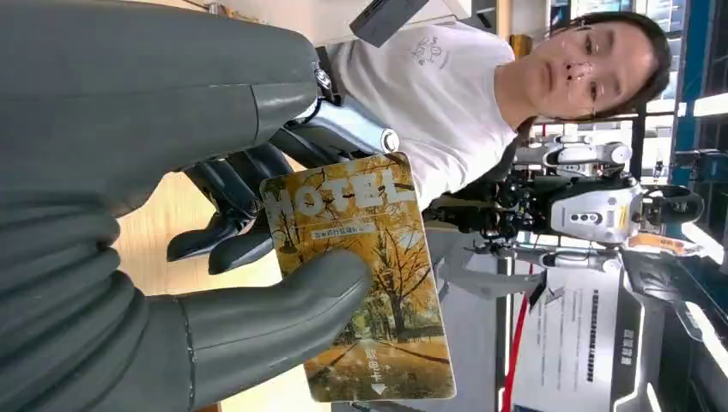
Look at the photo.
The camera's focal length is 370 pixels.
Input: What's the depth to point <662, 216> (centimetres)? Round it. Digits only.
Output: 157
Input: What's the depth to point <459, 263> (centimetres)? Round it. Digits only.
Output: 309
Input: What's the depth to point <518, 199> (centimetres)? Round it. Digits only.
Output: 175
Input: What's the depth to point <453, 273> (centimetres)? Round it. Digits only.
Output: 306
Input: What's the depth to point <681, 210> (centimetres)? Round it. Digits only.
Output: 156
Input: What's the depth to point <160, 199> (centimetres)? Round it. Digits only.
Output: 36
